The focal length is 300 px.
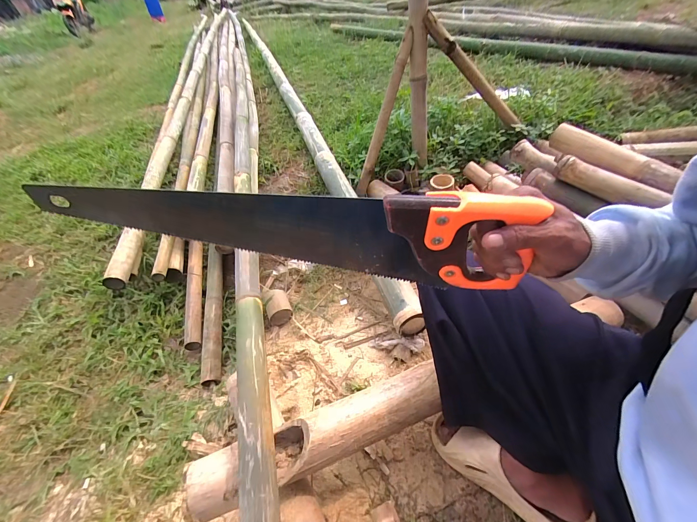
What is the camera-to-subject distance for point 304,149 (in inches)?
52.84

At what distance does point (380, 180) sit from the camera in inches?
43.87

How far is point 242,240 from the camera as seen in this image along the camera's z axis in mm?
326

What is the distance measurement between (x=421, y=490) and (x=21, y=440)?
92.9cm

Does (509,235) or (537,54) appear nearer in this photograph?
(509,235)

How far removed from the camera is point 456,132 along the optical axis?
112.6cm

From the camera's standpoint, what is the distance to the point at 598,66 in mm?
1297

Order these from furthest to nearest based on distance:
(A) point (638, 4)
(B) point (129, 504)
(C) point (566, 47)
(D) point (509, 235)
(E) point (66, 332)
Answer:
(A) point (638, 4), (C) point (566, 47), (E) point (66, 332), (B) point (129, 504), (D) point (509, 235)

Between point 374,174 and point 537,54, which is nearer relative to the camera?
point 374,174

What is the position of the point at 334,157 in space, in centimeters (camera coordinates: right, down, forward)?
(-5.3, -41.0, 119.1)

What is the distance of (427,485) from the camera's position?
561mm

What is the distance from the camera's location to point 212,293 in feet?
2.939

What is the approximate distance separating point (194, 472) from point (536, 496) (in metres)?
0.530

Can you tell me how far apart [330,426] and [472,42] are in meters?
1.915

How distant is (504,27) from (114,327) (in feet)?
7.336

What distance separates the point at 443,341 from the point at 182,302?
813mm

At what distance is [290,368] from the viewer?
0.748 m

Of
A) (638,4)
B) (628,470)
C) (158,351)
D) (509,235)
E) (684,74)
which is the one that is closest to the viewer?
(509,235)

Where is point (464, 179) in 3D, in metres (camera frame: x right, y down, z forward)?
(0.421, -0.294, 1.088)

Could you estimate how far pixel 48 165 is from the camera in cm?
147.7

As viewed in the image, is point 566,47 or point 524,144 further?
point 566,47

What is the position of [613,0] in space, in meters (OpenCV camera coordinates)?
(1.481, -1.456, 1.682)

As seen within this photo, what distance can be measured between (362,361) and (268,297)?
34.5 cm
